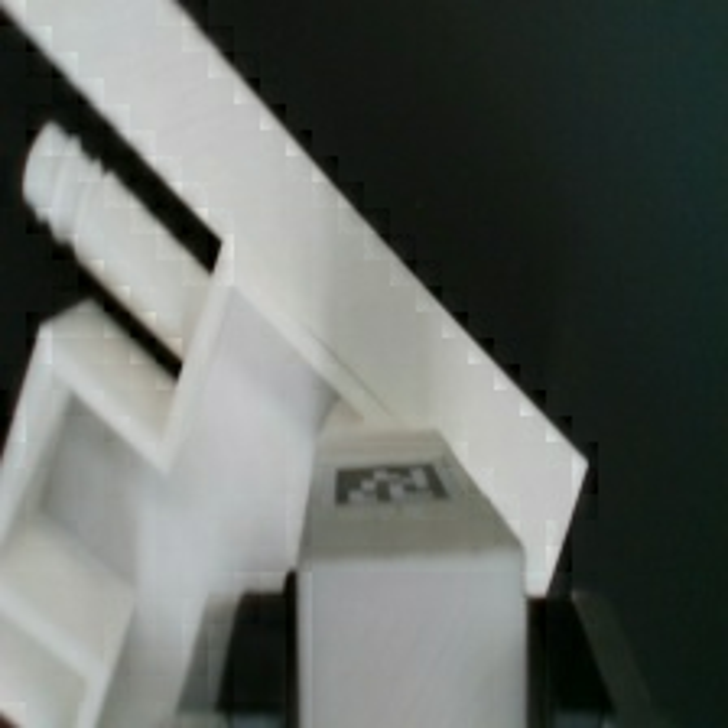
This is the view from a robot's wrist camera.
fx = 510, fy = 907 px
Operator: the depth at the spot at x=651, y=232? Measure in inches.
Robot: 7 in
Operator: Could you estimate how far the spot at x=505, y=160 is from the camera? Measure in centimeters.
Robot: 16 cm
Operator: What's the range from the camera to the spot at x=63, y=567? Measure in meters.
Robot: 0.14 m
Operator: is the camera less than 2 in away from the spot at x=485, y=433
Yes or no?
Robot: no
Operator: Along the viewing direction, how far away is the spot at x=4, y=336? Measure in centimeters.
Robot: 14 cm
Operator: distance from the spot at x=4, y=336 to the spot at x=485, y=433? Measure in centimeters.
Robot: 13 cm
